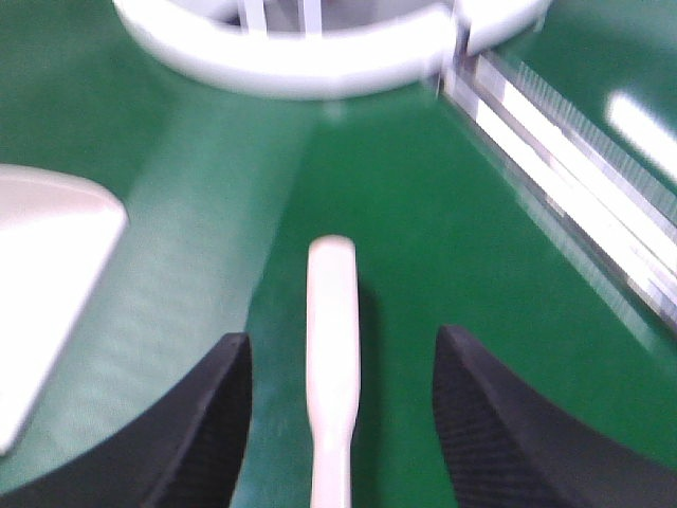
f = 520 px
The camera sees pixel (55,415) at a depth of 41 cm.
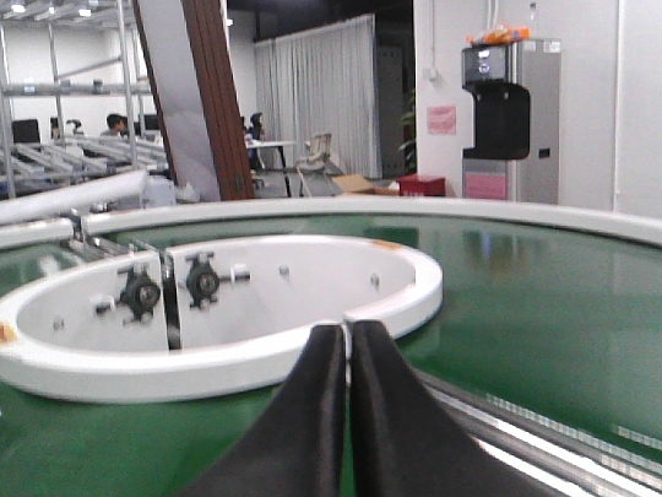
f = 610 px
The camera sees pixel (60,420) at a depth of 60 cm.
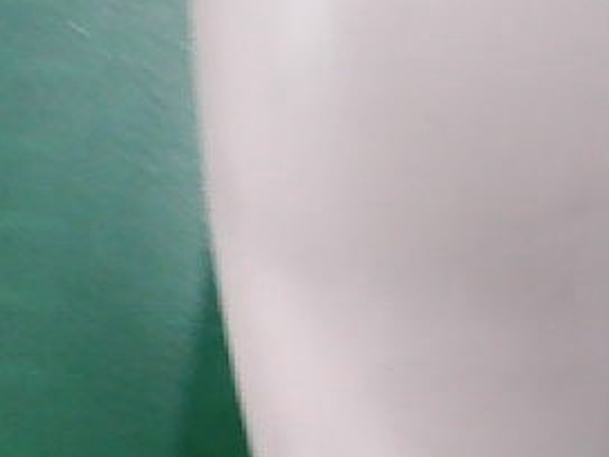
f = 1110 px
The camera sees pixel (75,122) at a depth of 29 cm.
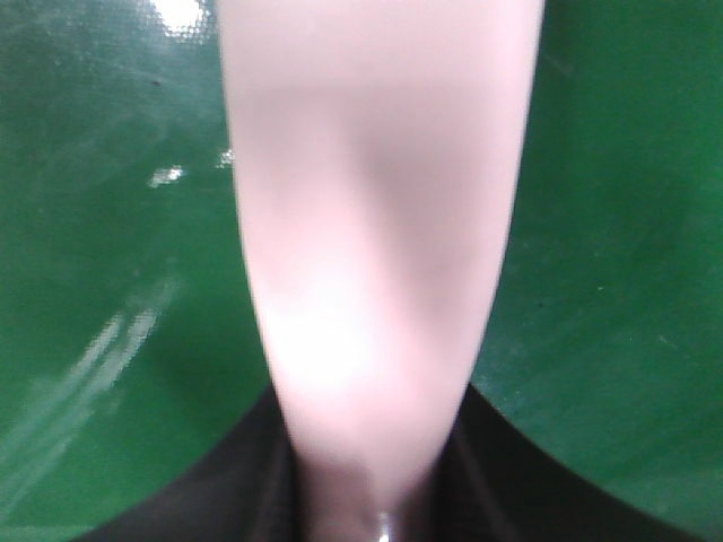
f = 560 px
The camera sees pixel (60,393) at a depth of 16 cm.
